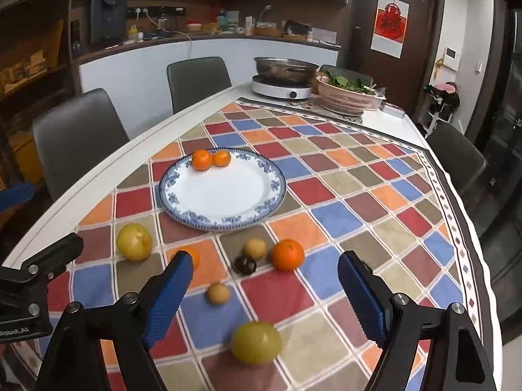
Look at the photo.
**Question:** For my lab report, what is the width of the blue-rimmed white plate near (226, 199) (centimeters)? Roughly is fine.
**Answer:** roughly 22 cm

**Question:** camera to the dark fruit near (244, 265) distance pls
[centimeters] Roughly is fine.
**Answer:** 24 cm from the camera.

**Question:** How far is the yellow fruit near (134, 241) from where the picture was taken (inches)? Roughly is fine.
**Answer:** That's 9 in.

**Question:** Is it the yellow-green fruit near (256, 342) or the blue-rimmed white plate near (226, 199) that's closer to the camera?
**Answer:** The nearer one is the yellow-green fruit.

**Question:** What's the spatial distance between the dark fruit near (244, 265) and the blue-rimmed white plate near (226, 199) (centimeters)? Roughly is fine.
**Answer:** Around 14 cm.

